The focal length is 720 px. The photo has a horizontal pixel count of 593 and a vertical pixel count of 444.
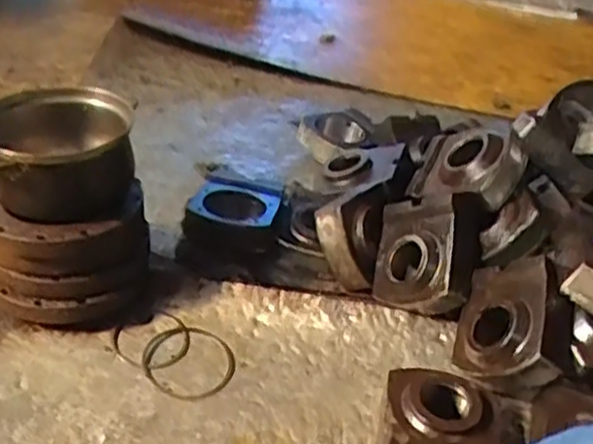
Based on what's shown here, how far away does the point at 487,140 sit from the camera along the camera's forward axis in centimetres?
135.0

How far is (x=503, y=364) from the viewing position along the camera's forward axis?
3.561 feet

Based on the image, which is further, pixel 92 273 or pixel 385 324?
pixel 385 324

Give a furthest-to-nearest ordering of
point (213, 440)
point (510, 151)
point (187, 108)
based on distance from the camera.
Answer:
point (187, 108) → point (510, 151) → point (213, 440)

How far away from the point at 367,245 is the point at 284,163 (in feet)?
1.636

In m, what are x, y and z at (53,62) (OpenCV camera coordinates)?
(-0.737, -0.485, 2.172)

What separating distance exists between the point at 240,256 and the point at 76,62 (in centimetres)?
108.6

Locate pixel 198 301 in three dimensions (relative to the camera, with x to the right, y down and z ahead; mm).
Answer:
(-167, 135, 1227)

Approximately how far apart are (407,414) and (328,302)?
0.276 metres

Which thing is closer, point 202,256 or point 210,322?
point 210,322

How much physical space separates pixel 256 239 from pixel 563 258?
1.761ft

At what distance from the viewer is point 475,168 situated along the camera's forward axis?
1327mm

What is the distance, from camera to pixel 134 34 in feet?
7.264

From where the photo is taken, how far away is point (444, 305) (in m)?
1.213

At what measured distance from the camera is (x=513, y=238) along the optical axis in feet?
4.124

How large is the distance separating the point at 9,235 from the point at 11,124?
22.5cm

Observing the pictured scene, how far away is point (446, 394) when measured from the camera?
1.123 m

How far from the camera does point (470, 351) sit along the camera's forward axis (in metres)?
1.118

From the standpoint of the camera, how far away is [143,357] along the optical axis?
112.9 centimetres

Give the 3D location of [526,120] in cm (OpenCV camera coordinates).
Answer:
(47.8, -21.1, 151.0)

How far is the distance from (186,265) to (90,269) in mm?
279

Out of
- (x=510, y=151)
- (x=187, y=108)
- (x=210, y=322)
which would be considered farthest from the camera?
(x=187, y=108)

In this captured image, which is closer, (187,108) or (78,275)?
(78,275)
